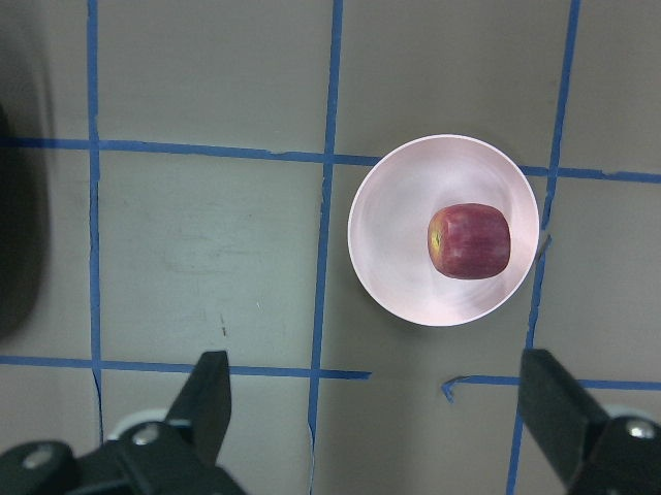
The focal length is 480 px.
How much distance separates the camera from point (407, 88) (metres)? roughly 0.486 metres
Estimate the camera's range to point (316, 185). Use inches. roughly 19.6 inches
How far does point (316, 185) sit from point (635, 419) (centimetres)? roughly 41.7 centimetres
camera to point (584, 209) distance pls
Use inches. roughly 20.3 inches
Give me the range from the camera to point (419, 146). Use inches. roughly 18.8 inches
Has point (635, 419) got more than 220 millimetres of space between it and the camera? no
